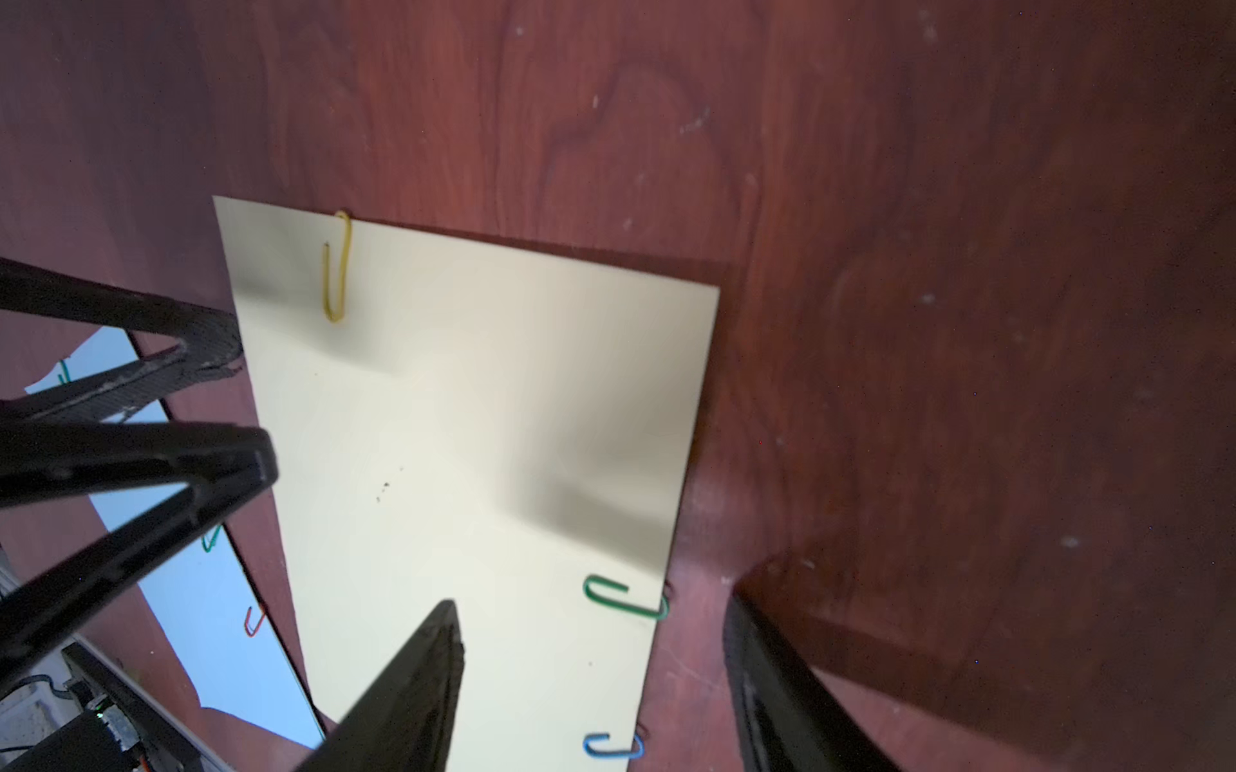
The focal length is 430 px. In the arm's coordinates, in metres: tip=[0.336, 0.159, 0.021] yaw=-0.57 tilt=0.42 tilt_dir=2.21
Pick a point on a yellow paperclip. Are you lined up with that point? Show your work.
Yellow paperclip: at (337, 317)
Spot straight below the gripper: (619, 584)
Offset right in the image: about -0.084 m
Offset up in the image: about 0.055 m
Image right, in the arm's axes = (cos(yaw), sin(yaw)) = (cos(-0.57), sin(-0.57)) = (0.842, -0.540)
Image up, in the arm's axes = (-sin(yaw), cos(yaw)) = (0.540, 0.842)
Move = offset right * image right + offset up * image up = -0.084 * (0.842, -0.540) + 0.055 * (0.540, 0.842) = (-0.041, 0.092) m
New position = tip + move = (0.336, 0.159) + (-0.041, 0.092) = (0.295, 0.251) m
Length of the move = sqrt((-0.041)^2 + 0.092^2) = 0.101 m
Lined up (within 0.02 m)? 0.101 >= 0.02, so no
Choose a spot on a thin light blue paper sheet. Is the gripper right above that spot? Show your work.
Thin light blue paper sheet: at (199, 593)
Spot straight below the gripper: (619, 584)
Offset right in the image: about -0.225 m
Offset up in the image: about -0.090 m
Image right, in the arm's axes = (cos(yaw), sin(yaw)) = (cos(-0.57), sin(-0.57)) = (0.842, -0.540)
Image up, in the arm's axes = (-sin(yaw), cos(yaw)) = (0.540, 0.842)
Move = offset right * image right + offset up * image up = -0.225 * (0.842, -0.540) + (-0.090) * (0.540, 0.842) = (-0.238, 0.046) m
New position = tip + move = (0.336, 0.159) + (-0.238, 0.046) = (0.098, 0.205) m
Length of the move = sqrt((-0.238)^2 + 0.046^2) = 0.242 m
Lined up (within 0.02 m)? 0.242 >= 0.02, so no
